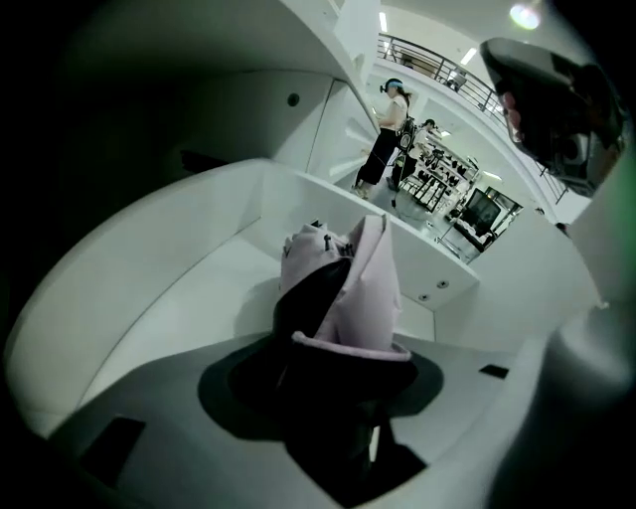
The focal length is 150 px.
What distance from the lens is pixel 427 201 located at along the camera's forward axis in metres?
2.688

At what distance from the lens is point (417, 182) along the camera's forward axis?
2.745 m

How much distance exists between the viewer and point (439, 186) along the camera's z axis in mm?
2545

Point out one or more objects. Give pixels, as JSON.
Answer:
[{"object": "open drawer", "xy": [169, 289]}, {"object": "umbrella", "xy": [343, 282]}]

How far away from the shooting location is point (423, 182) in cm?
268.1

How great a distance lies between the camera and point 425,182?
266.3cm
